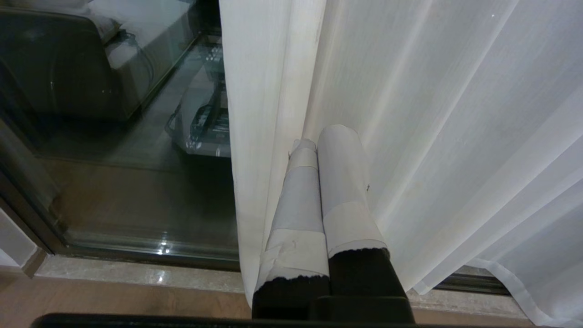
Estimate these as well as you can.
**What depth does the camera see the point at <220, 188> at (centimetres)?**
In this image, the depth of the point at <220, 188> is roughly 90.6 centimetres.

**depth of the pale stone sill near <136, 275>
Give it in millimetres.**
The depth of the pale stone sill near <136, 275> is 1145 millimetres.

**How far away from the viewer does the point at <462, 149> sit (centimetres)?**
The camera is separated from the point at <462, 149> by 68.7 centimetres.

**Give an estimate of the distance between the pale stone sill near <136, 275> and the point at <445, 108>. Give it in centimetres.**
The direct distance between the pale stone sill near <136, 275> and the point at <445, 108> works out to 121.7 centimetres.

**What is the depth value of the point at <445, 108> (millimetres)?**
Relative to the camera, the point at <445, 108> sits at a depth of 557 millimetres.

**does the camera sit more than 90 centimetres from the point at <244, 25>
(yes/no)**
No

